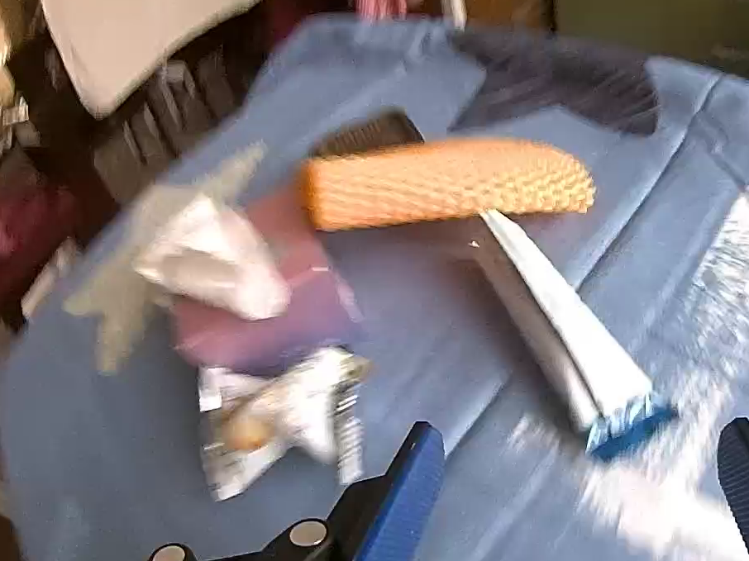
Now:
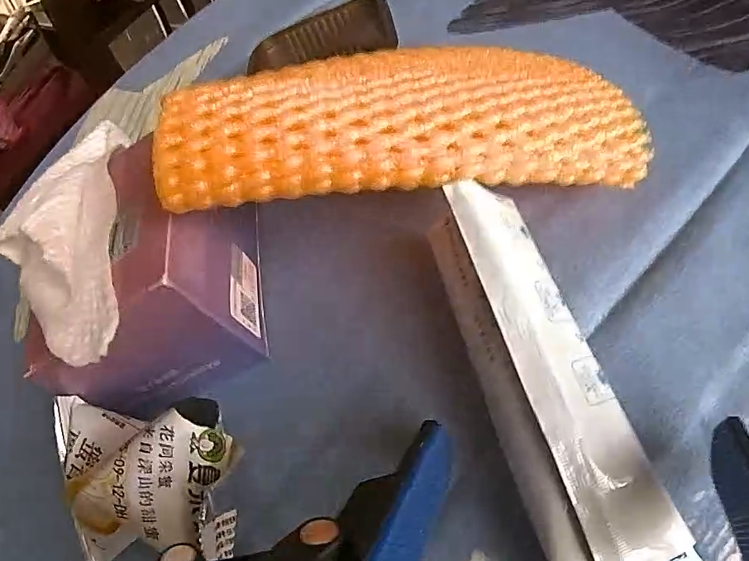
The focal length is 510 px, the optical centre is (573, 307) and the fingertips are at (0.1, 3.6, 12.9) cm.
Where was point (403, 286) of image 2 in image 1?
[455, 281]
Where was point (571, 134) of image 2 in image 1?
[547, 181]
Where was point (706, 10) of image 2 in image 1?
[622, 97]
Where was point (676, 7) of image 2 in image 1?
[601, 98]
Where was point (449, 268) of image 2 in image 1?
[487, 262]
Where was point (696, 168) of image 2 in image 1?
[626, 196]
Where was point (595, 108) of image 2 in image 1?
[559, 166]
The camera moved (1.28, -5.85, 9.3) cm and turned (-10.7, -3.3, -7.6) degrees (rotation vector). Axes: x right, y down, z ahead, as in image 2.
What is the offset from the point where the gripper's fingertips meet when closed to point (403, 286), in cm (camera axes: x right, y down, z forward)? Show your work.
Same point in image 1: (455, 281)
Lens distortion: small
Corrected for the turn = (455, 281) rotated by (10.7, 3.3, 7.6) degrees = (493, 171)
Disparity in y = 171 - 286 = -115 px
Pixels from centre = 171 - 307 = -136 px
Depth = (focal length × move down - pixels from centre × move ahead) / disparity = (510 × (-5.85) - (-136) × 9.3) / (-115) = (-2983.5 - (-1264.8)) / (-115) = -1718.7 / (-115) = 14.9 cm
Right of the camera ≈ -5.2 cm
Down from the camera ≈ -0.7 cm
Offset = (right, down, depth) - fingertips = (-5.2, -0.7, 14.9) - (0.1, 3.6, 12.9) = (-5.3, -4.3, 2.0) cm
Would closing now pinch that exact spot? no
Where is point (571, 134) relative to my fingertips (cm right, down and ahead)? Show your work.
Same point in image 1: (547, 181)
Lens distortion: small
Corrected for the turn = (547, 181) rotated by (10.7, 3.3, 7.6) degrees = (600, 74)
Disparity in y = 74 - 134 = -60 px
Pixels from centre = 74 - 307 = -233 px
Depth = (focal length × move down - pixels from centre × move ahead) / disparity = (510 × (-5.85) - (-233) × 9.3) / (-60) = (-2983.5 - (-2166.9)) / (-60) = -816.6 / (-60) = 13.6 cm
Right of the camera ≈ -0.1 cm
Down from the camera ≈ -4.8 cm
Offset = (right, down, depth) - fingertips = (-0.1, -4.8, 13.6) - (0.1, 3.6, 12.9) = (-0.2, -8.4, 0.7) cm
Would closing now pinch that exact spot? no
